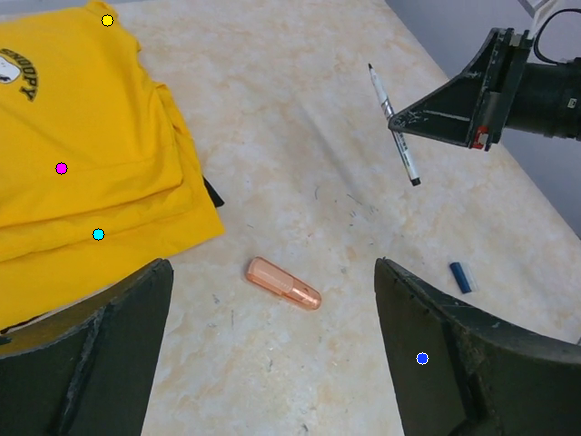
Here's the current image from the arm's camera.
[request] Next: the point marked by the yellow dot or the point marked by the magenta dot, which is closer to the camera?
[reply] point marked by the magenta dot
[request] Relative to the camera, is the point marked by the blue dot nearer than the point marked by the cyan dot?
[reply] Yes
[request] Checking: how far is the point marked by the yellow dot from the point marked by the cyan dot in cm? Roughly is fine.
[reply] 23
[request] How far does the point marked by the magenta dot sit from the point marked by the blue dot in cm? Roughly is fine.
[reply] 34
